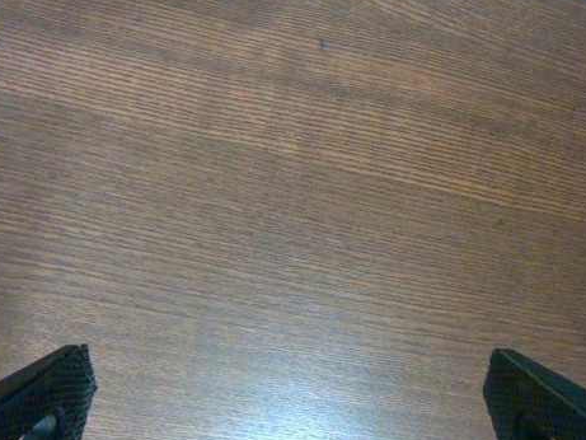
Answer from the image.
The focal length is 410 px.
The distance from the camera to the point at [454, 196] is eleven inches.
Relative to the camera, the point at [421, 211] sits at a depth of eleven inches.
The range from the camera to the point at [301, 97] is ten inches.
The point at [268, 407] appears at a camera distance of ten inches.
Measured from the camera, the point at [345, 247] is ten inches away.
